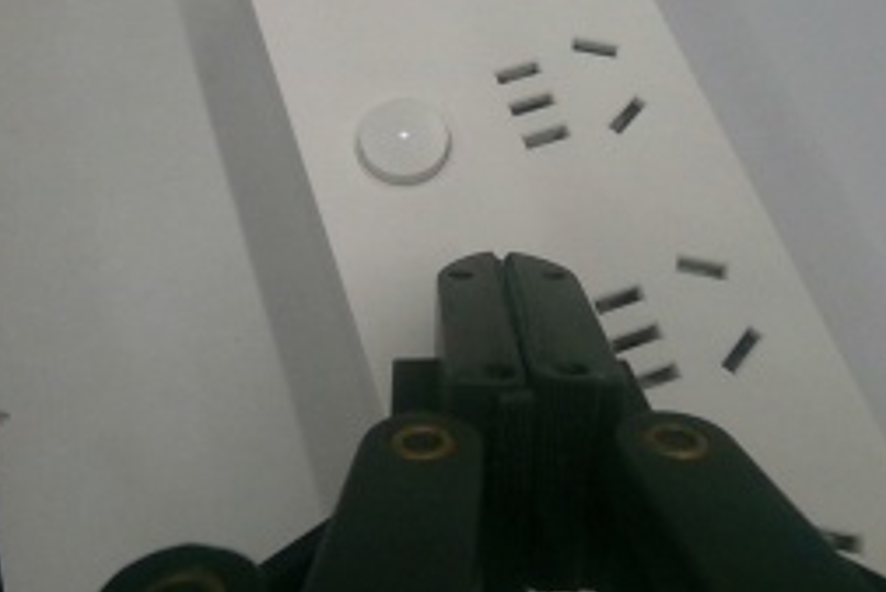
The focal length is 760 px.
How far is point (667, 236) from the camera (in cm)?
12.0
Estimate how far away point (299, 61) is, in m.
0.131
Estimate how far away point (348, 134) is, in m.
0.126
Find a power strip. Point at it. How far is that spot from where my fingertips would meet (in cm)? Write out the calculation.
Where the fingertips would meet: at (475, 313), depth: about 11.2 cm
Power strip: at (499, 113), depth: about 12.7 cm
Forward = object depth - fingertip depth = 12.7 - 11.2 = 1.5 cm
Right of the fingertips: about 0.5 cm
Down from the fingertips: about -3.2 cm
Distance = sqrt(forward^2 + right^2 + down^2) = sqrt(1.5^2 + 0.5^2 + (-3.2)^2) = 3.6 cm
